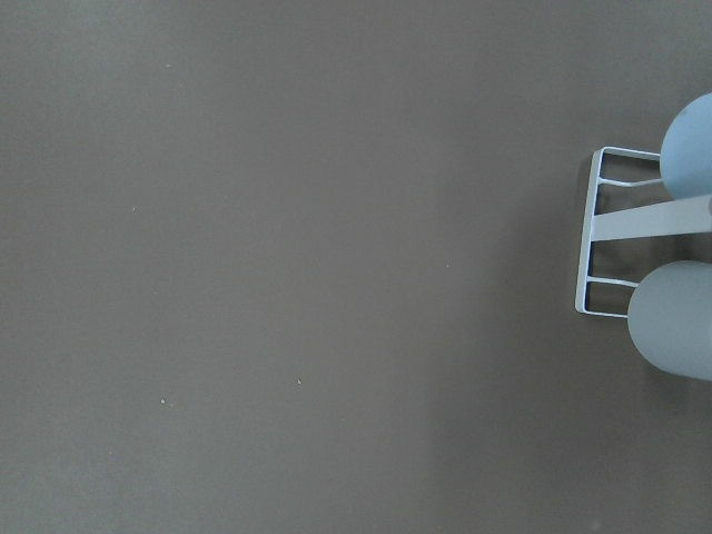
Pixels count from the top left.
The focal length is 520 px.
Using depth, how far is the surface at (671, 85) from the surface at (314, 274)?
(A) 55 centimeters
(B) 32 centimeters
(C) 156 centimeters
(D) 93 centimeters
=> (B) 32 centimeters
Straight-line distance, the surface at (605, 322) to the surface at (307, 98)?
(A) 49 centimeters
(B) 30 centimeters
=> (B) 30 centimeters
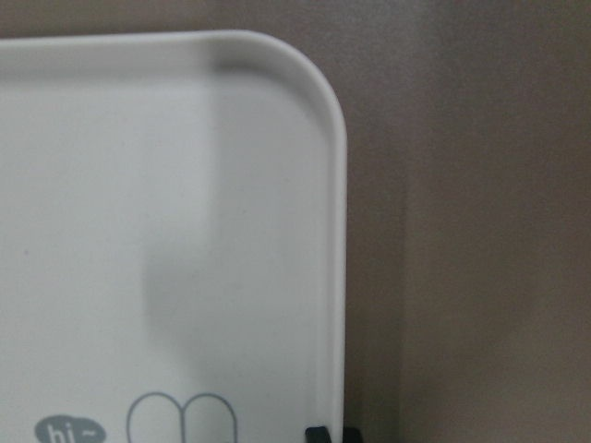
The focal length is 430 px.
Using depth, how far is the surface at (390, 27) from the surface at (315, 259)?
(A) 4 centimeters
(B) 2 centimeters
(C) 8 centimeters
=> (C) 8 centimeters
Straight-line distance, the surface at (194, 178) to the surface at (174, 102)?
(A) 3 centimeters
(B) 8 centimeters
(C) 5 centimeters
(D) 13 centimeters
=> (A) 3 centimeters
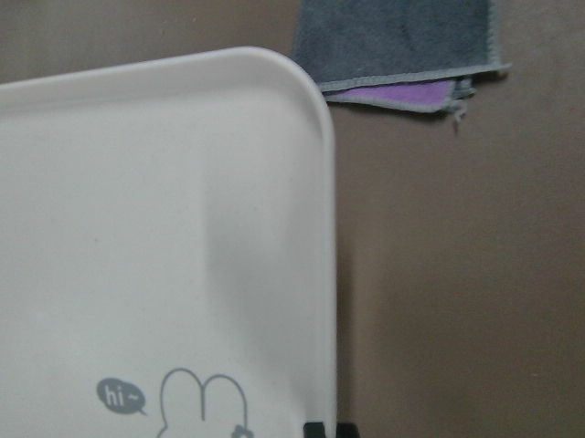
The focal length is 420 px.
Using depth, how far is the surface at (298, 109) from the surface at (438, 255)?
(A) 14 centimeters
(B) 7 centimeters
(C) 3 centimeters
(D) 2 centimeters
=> (A) 14 centimeters
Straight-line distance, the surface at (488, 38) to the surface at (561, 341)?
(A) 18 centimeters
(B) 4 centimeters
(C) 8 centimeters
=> (A) 18 centimeters
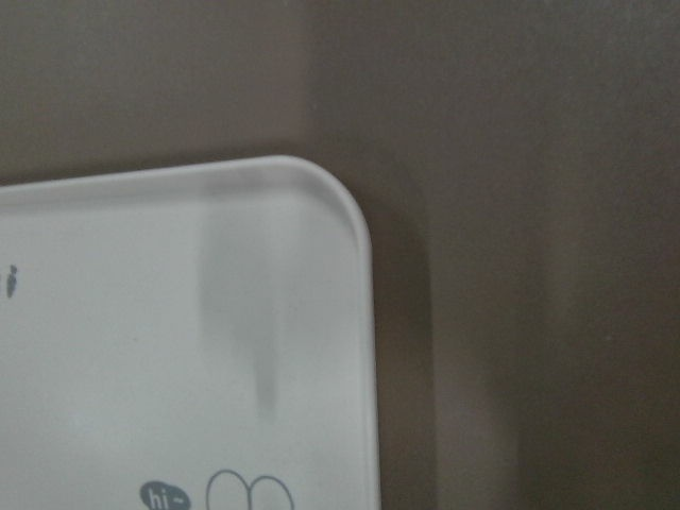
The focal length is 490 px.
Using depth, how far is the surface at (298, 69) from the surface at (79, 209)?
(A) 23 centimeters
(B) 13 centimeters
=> (B) 13 centimeters
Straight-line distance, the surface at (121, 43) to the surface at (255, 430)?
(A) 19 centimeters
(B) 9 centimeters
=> (A) 19 centimeters
